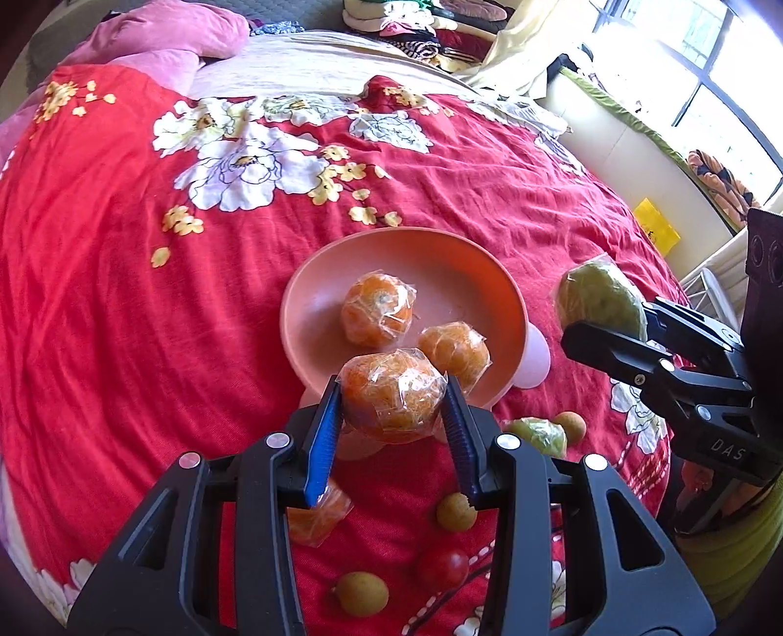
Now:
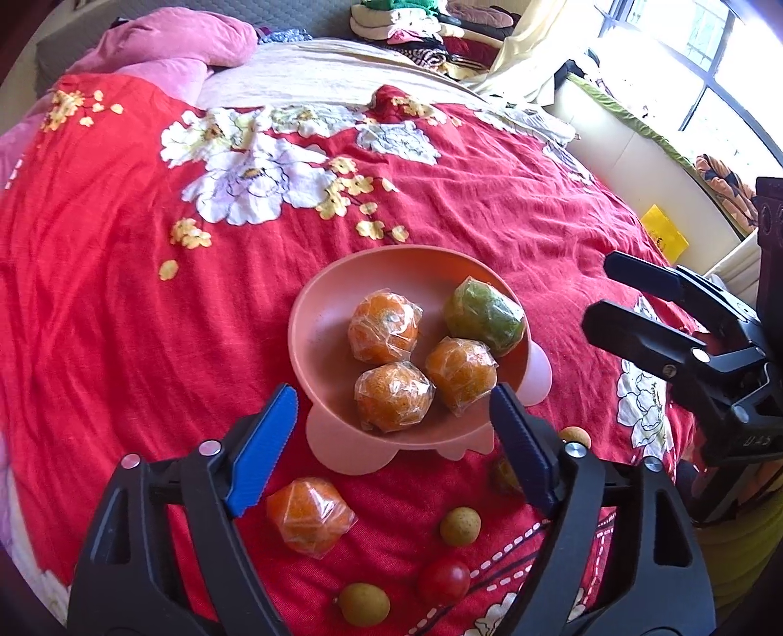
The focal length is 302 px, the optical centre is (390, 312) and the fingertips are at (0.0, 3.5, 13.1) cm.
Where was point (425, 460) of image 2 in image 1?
[422, 444]
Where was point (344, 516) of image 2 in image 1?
[340, 503]
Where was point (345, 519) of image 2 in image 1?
[341, 505]
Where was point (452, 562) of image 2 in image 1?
[450, 549]
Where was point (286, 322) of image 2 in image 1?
[278, 305]
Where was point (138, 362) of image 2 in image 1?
[130, 350]
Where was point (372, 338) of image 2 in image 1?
[364, 320]
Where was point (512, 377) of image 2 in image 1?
[508, 360]
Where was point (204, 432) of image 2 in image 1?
[196, 419]
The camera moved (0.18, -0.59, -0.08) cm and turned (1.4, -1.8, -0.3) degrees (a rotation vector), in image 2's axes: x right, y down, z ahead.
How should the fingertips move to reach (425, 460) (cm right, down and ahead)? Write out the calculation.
Match in image 1: (422, 444)
Lens distortion: small
With the camera's turn undone = (422, 444) rotated by (-1.4, 1.8, 0.3) degrees = (431, 454)
Parallax in x = 431 - 425 = 6 px, too small to triangulate
Depth ≈ 15.4 cm
Right of the camera ≈ 1.9 cm
Down from the camera ≈ 8.3 cm
From the fingertips = (right, down, depth) - fingertips = (1.9, 8.3, 15.4) - (0.0, 3.5, 13.1) = (1.9, 4.8, 2.3) cm
If I closed now, would that point be between the fingertips? no
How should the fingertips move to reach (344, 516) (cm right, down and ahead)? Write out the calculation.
Match in image 1: (340, 503)
Lens distortion: too large to triangulate
Depth ≈ 11.6 cm
Right of the camera ≈ -2.2 cm
Down from the camera ≈ 9.5 cm
From the fingertips = (right, down, depth) - fingertips = (-2.2, 9.5, 11.6) - (0.0, 3.5, 13.1) = (-2.2, 6.0, -1.5) cm
If I closed now, would that point be between the fingertips? no
